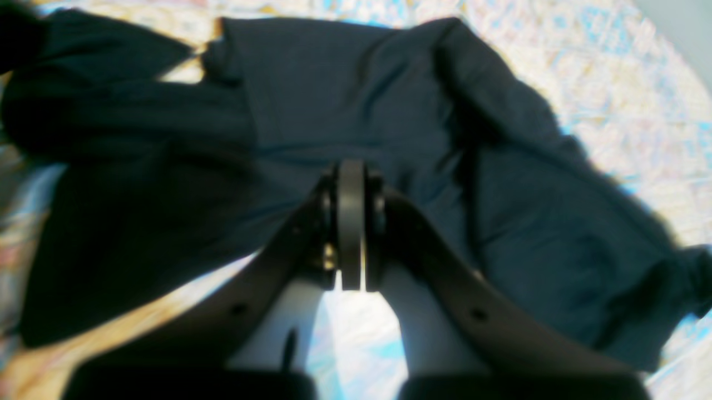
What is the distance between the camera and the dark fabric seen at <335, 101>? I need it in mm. It's roughly 249 mm from the lens.
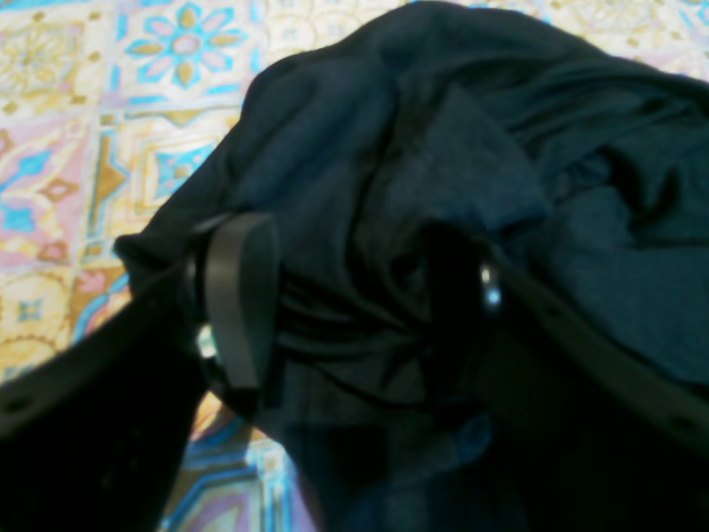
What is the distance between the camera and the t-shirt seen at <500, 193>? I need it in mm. It's roughly 138 mm from the lens.
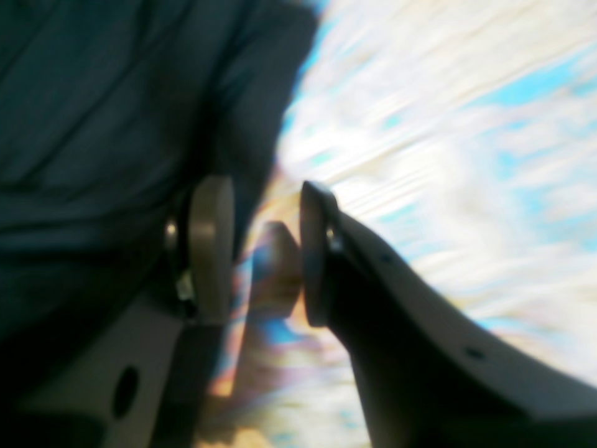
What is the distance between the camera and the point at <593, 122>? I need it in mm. It's roughly 173 mm from the lens.
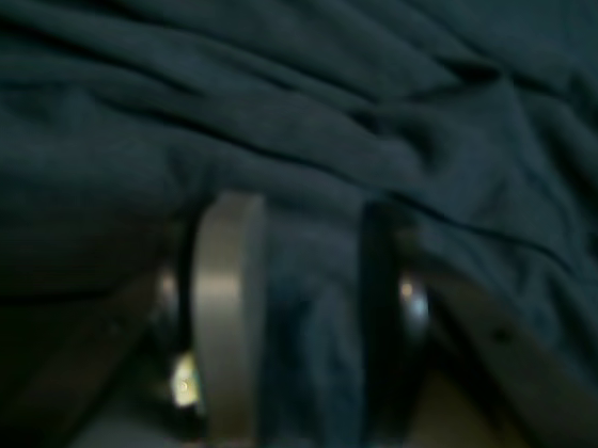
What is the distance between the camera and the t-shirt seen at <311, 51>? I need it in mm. It's roughly 197 mm from the lens.
